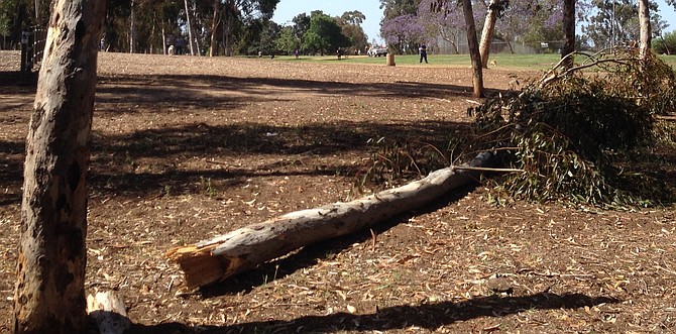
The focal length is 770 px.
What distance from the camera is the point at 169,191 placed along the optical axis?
7559 mm

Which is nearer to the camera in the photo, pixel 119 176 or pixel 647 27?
pixel 119 176

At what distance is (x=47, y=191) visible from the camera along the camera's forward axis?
13.7 feet

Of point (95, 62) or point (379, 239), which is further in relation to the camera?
point (379, 239)

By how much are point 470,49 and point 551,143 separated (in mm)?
7557

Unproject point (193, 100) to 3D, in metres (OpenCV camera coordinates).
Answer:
(-2.62, -1.20, 13.85)

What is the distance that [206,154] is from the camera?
916cm

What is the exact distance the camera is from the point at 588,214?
6941 millimetres

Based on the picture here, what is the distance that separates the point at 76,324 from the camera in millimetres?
4461

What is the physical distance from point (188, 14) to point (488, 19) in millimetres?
33666

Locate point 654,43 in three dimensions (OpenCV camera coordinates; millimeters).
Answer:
(18137, -7058, 43969)

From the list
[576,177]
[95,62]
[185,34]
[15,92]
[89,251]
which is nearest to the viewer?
[95,62]

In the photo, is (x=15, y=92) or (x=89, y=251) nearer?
(x=89, y=251)

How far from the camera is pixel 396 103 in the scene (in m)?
14.4

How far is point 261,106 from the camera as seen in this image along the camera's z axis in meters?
13.3

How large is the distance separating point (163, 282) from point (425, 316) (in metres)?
1.93

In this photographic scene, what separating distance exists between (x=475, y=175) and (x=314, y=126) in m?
3.70

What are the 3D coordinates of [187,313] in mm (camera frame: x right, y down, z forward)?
(-995, 965, 5059)

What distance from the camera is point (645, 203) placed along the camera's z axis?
722 centimetres

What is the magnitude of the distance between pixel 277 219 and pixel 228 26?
62.0 m

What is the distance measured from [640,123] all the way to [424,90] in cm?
992

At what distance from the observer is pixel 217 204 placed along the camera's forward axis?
7.19 meters

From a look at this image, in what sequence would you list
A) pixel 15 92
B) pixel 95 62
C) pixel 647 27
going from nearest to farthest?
pixel 95 62 < pixel 15 92 < pixel 647 27
